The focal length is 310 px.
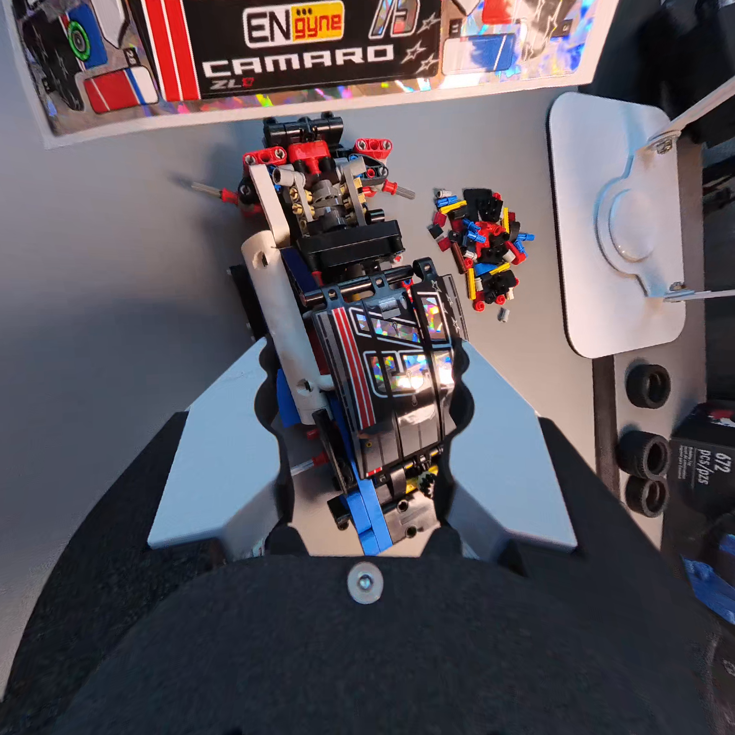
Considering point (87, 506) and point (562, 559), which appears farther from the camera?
point (87, 506)

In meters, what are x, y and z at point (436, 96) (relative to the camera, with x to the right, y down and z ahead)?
(0.022, -0.086, 0.098)

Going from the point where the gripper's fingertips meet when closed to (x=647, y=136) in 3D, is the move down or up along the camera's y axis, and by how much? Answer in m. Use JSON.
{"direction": "up", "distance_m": 0.204}

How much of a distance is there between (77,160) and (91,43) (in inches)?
4.06

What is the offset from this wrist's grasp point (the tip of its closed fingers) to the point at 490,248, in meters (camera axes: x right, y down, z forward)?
(0.094, -0.076, 0.083)

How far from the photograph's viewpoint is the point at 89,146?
159mm

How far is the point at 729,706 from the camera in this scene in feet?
0.88

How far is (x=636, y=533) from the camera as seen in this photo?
60 mm

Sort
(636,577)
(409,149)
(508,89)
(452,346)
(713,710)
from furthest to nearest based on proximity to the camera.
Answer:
(713,710), (409,149), (452,346), (508,89), (636,577)

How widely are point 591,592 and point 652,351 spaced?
36.3cm

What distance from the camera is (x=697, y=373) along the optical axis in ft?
1.11

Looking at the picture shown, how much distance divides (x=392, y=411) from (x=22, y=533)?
0.20 m

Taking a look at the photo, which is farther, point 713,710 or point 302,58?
point 713,710

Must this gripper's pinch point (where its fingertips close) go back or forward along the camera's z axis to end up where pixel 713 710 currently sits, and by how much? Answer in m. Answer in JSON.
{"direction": "forward", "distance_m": 0.124}

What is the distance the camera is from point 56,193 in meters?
0.15

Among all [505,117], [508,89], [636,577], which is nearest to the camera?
[636,577]

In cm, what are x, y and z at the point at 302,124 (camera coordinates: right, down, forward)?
(-3.4, -12.7, 16.2)

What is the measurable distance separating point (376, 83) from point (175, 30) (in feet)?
0.18

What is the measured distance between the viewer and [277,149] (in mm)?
162

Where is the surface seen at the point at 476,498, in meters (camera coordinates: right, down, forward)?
(0.024, 0.028, 0.067)

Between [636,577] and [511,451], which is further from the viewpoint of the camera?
[511,451]

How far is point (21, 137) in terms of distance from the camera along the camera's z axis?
0.15 m

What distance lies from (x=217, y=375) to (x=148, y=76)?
0.431 feet

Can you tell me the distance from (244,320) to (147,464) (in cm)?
12.5

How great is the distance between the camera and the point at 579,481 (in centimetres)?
7.0

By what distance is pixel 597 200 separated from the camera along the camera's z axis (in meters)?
0.27

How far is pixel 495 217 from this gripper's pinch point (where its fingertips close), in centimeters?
16.0
